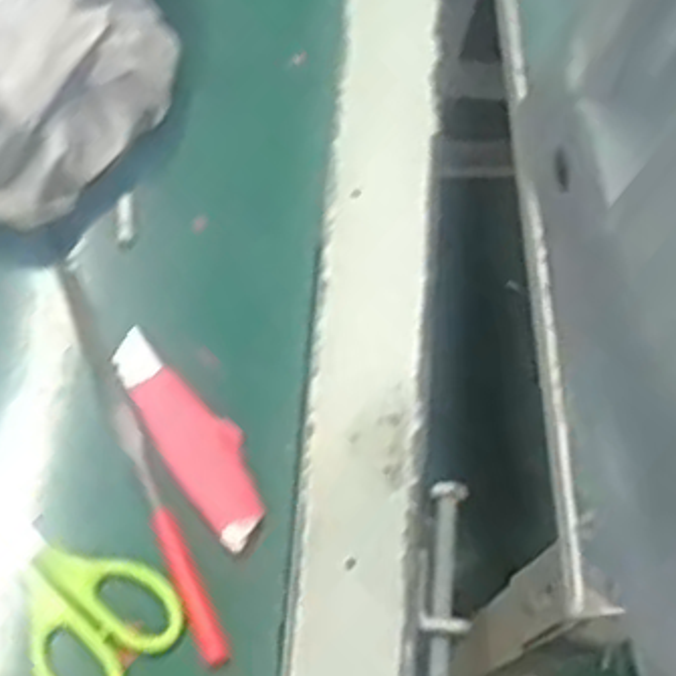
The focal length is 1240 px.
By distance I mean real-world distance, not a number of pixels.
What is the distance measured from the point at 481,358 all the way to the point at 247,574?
0.23 m

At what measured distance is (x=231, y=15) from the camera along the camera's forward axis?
0.62 m

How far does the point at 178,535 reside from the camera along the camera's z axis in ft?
1.64

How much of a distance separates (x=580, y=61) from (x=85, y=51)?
20.6 centimetres

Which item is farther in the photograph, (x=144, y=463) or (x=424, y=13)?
(x=424, y=13)

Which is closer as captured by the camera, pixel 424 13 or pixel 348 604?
pixel 348 604

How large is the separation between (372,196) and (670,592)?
0.691 ft

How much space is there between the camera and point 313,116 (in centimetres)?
58.0

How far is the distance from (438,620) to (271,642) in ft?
0.23

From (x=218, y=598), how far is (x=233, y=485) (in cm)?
4.4

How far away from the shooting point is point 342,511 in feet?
1.67

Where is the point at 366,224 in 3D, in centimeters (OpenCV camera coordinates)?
(1.3, -5.1, 55.7)

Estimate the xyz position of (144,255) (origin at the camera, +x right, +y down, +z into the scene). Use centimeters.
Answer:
(-8.7, -3.7, 55.2)

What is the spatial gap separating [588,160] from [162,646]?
0.26 metres

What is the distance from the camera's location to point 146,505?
0.50 metres

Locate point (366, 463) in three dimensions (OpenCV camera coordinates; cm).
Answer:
(1.1, 5.0, 51.5)

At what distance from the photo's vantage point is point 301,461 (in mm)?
516

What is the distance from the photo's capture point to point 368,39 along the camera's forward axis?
589 millimetres

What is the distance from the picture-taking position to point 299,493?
51.0 centimetres

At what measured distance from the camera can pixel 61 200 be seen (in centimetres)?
53.4
